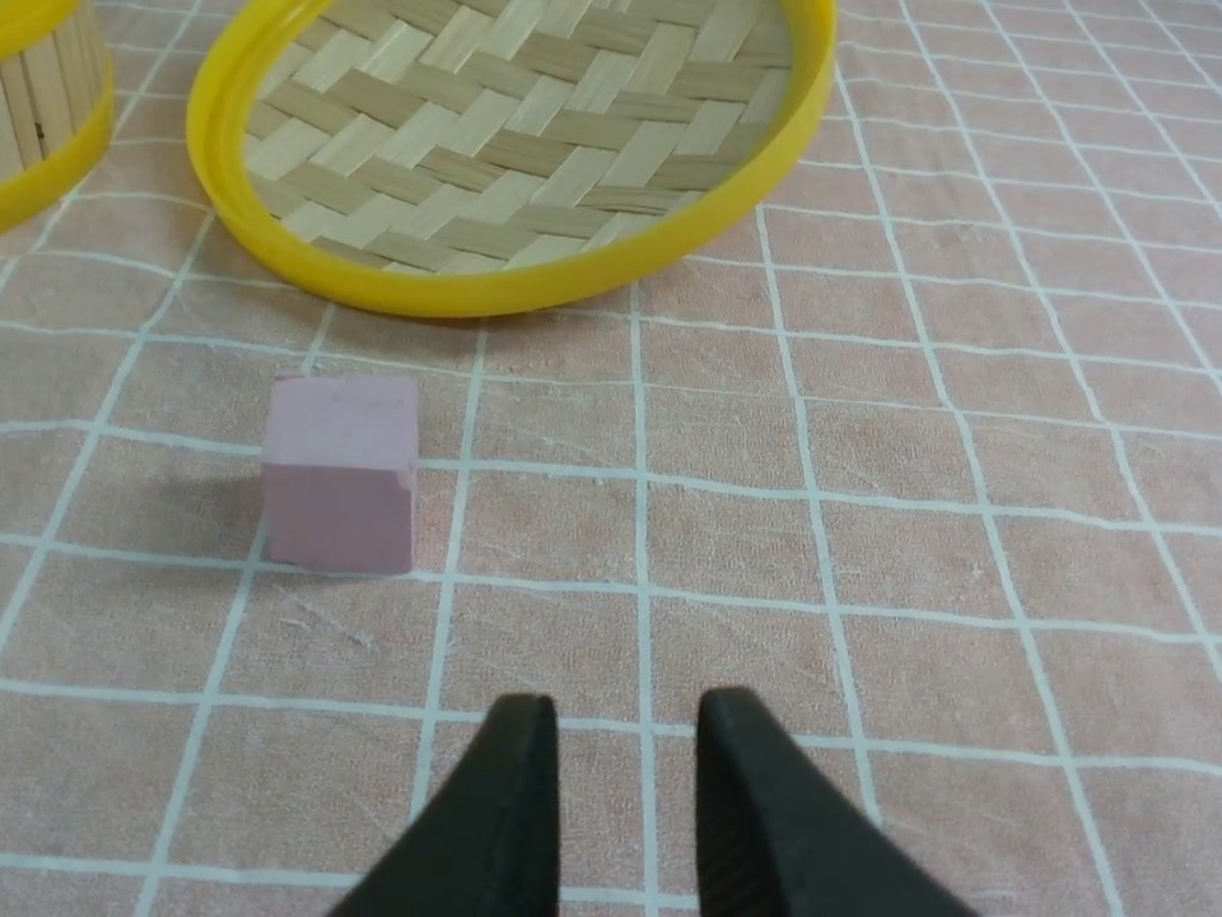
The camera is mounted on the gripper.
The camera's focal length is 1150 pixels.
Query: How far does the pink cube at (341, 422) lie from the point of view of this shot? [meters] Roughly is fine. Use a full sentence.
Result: From the lens, the pink cube at (341, 422) is about 0.27 m away.
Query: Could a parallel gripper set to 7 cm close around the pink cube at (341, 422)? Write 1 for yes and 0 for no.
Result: 1
